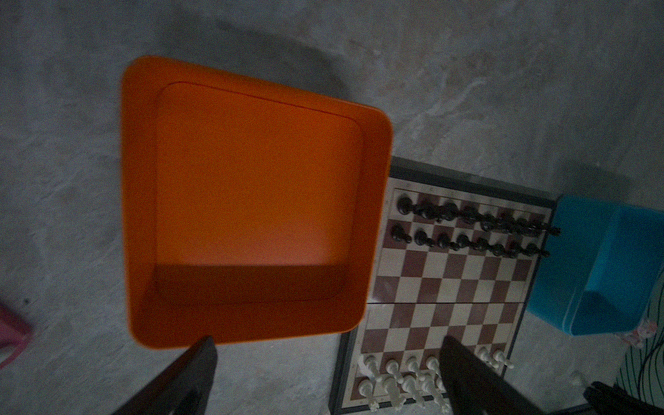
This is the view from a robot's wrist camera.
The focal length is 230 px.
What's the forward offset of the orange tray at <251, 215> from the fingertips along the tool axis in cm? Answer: Around 13.7 cm
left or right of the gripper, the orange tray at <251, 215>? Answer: Left
